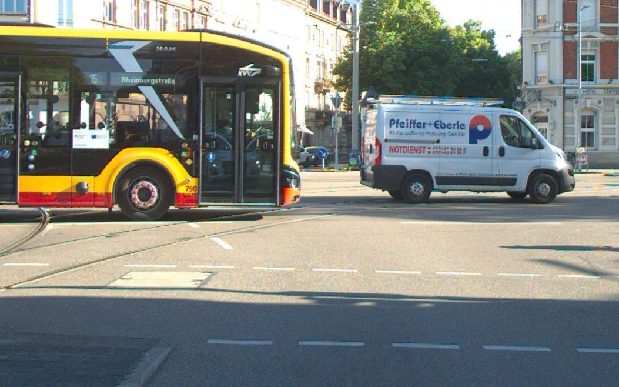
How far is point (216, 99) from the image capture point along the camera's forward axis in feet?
54.7

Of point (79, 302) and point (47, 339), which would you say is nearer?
point (47, 339)

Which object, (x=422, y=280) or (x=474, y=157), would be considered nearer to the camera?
(x=422, y=280)

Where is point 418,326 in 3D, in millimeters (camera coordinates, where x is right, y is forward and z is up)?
(879, 7674, -1022)

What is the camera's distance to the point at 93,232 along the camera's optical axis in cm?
1478

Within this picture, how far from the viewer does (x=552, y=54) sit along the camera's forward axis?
57149 millimetres

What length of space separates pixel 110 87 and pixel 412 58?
174 feet

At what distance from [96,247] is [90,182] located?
4.12 meters

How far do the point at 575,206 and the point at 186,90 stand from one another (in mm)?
8753

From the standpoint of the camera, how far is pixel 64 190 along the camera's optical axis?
53.7 ft

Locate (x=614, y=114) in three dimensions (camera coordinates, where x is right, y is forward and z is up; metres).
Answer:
(18.54, 56.74, 4.57)

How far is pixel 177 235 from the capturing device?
47.0 ft

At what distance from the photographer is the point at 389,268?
11.0m

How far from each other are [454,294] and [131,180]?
28.7 feet

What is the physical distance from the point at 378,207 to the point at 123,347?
44.9ft

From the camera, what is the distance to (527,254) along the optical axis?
40.3ft

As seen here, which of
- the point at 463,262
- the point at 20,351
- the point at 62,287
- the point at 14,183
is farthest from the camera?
the point at 14,183

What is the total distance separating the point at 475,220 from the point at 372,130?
473 cm

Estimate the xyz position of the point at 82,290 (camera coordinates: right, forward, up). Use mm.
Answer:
(-2131, 9140, -866)

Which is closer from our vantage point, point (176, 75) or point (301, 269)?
point (301, 269)

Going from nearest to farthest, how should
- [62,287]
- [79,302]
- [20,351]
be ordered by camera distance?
[20,351]
[79,302]
[62,287]

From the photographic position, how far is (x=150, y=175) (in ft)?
54.6

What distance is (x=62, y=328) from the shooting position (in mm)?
7405
